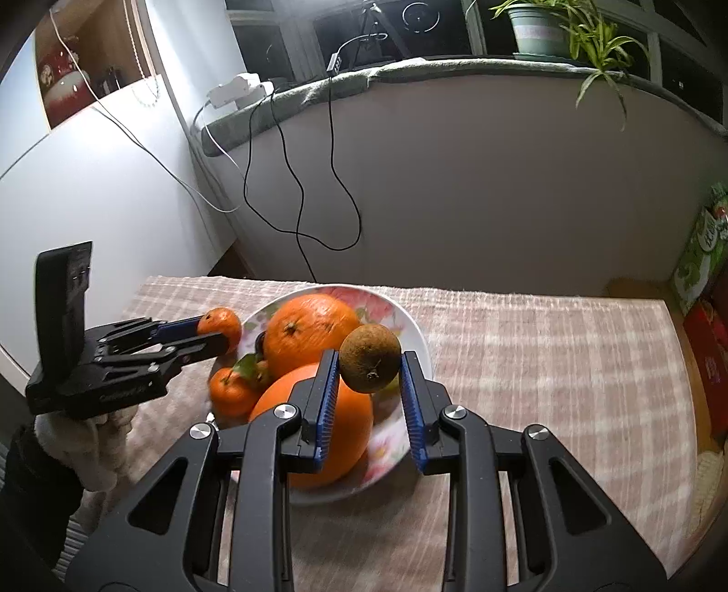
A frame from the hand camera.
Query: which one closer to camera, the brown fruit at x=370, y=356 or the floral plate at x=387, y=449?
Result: the brown fruit
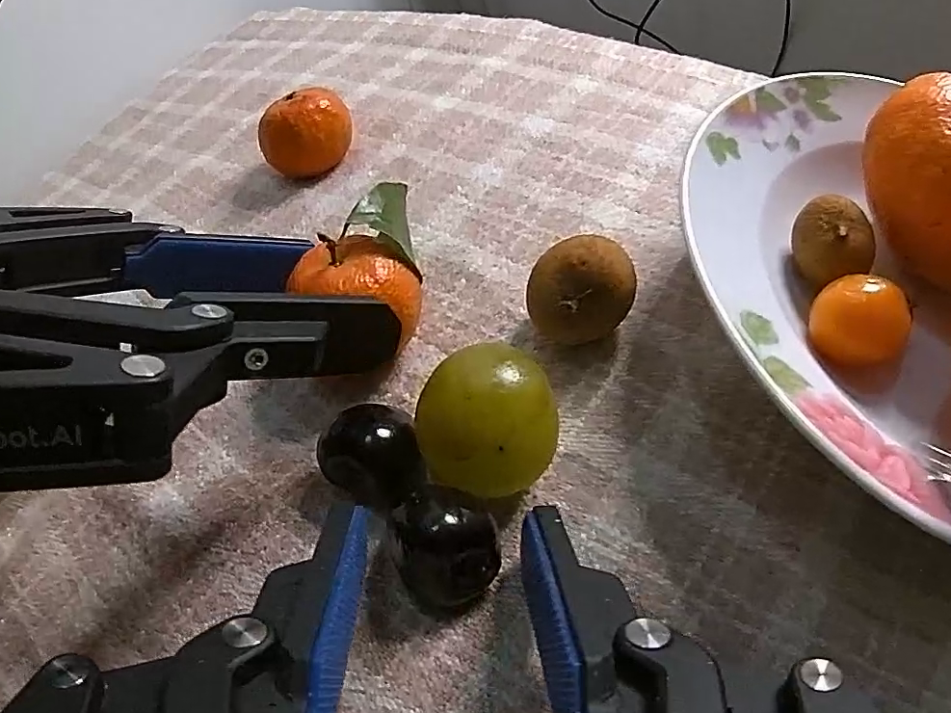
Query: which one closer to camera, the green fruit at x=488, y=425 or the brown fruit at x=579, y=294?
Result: the green fruit
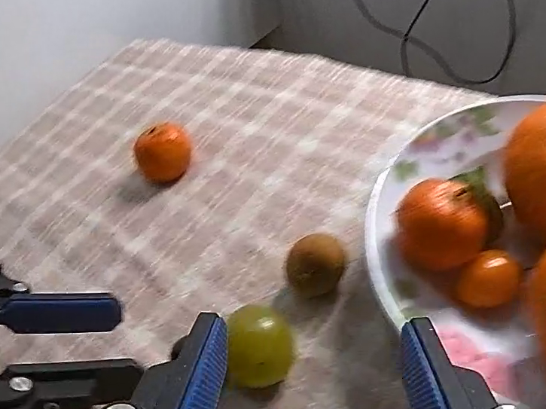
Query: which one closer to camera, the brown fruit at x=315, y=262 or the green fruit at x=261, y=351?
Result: the green fruit
